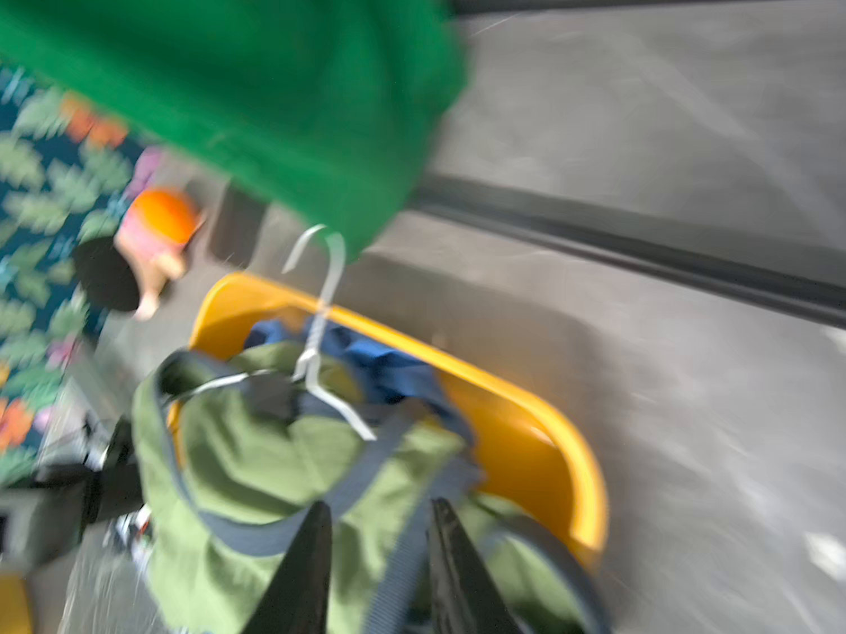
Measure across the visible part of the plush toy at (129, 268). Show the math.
Actual span ≈ 17.4 cm
Opposite edges: (90, 301), (197, 212)
Span in pixels = √((197 − 90)² + (301 − 212)²) = 139 px
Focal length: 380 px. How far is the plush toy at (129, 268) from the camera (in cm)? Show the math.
Depth = focal length × actual span ÷ span in pixels = 380 × 17.4 ÷ 139 = 47.6 cm
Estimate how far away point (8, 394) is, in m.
0.637
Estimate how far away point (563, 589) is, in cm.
18.5
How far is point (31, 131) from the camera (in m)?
0.542
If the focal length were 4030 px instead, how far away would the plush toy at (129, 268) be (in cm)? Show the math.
Depth = focal length × actual span ÷ span in pixels = 4030 × 17.4 ÷ 139 = 504.5 cm
